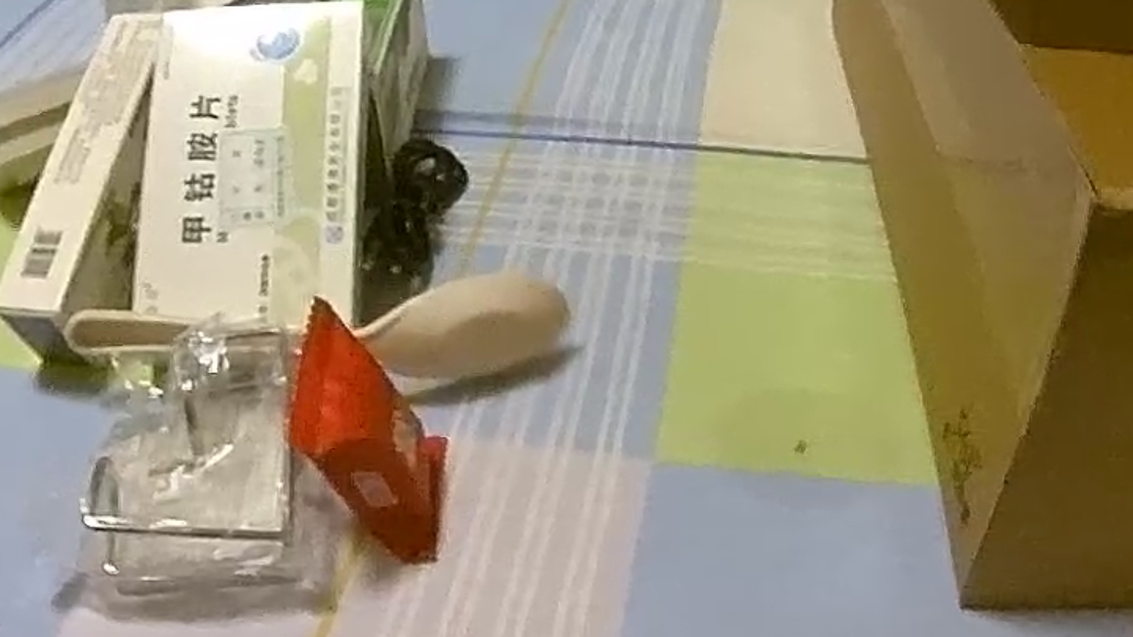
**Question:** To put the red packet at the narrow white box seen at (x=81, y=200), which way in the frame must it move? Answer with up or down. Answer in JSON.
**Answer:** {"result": "up"}

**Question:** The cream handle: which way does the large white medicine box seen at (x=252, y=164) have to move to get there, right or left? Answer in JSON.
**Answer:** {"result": "right"}

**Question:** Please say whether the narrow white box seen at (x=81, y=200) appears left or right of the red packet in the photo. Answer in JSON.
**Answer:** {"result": "left"}

